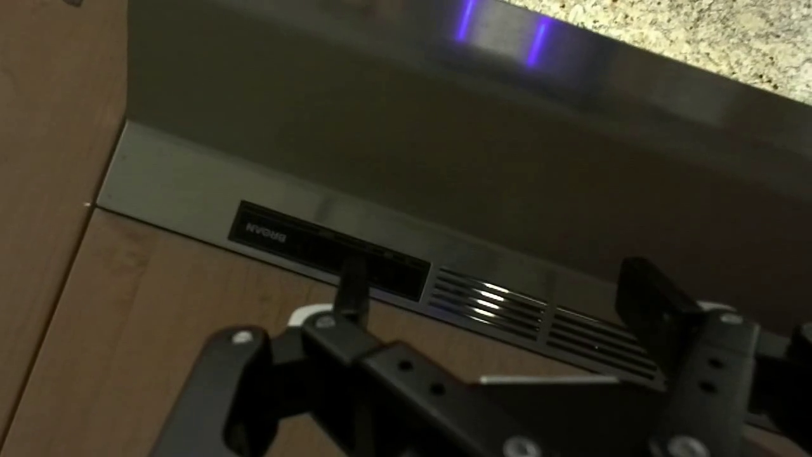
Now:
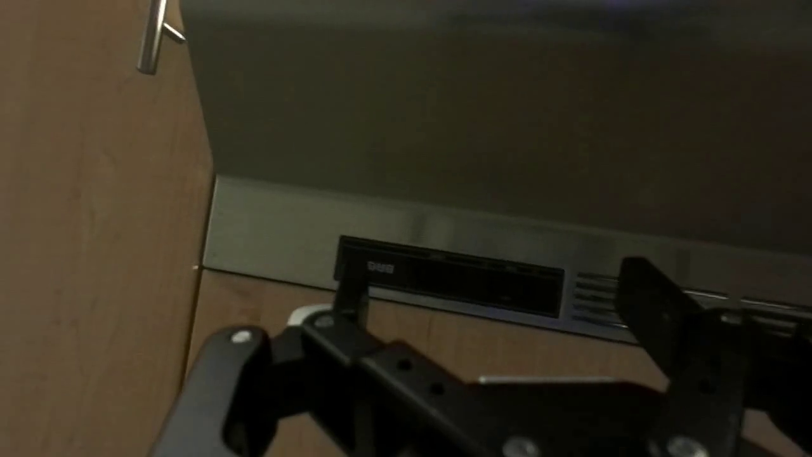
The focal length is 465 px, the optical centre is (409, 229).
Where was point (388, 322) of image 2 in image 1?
[272, 286]
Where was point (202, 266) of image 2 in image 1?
[94, 205]
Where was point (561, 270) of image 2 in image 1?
[427, 263]
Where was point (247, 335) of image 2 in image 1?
on the gripper
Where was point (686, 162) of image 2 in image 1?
[529, 193]
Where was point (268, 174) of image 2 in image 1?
[181, 130]
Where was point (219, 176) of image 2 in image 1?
[130, 122]
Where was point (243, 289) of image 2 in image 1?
[135, 233]
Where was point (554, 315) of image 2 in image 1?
[416, 299]
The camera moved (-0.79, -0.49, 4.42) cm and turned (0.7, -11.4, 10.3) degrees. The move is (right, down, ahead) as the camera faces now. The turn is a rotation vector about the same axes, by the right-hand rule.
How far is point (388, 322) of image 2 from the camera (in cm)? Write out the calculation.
In image 1: (272, 286)
Lens distortion: small
Corrected for the turn = (272, 286) rotated by (-0.7, 11.4, -10.3) degrees = (380, 304)
Shift in y = 304 - 322 = -18 px
Pixels from centre = 304 - 229 = 75 px
Depth = (focal length * move down - pixels from centre * move ahead) / shift = (465 * (-0.49) - 75 * 4.42) / (-18) = (-227.85 - 331.5) / (-18) = -559.35 / (-18) = 31.1 cm
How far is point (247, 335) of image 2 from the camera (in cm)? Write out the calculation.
In image 1: it moves with the camera, so can't triangulate
Depth by eye ~ 10.6 cm
